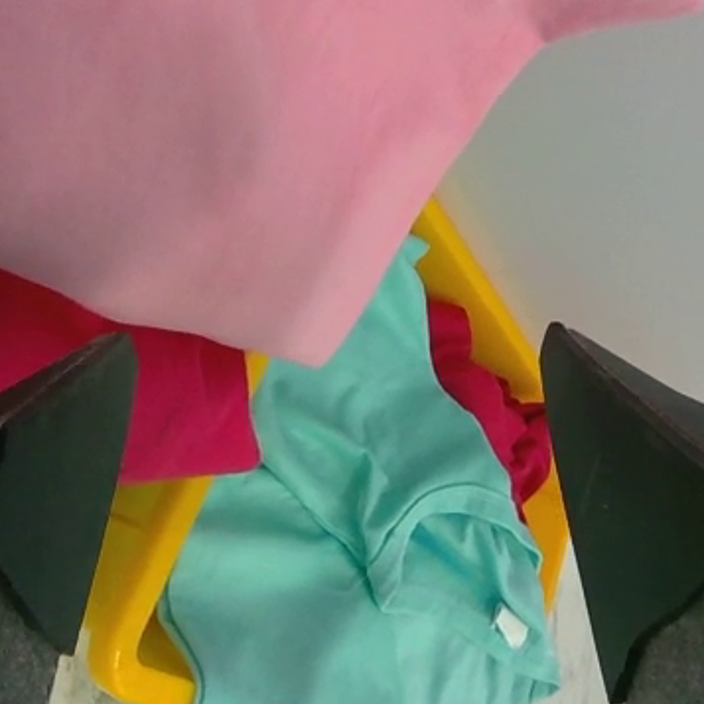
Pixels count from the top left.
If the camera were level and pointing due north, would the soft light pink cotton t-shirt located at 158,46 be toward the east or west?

west

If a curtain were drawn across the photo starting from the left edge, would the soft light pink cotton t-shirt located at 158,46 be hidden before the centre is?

yes

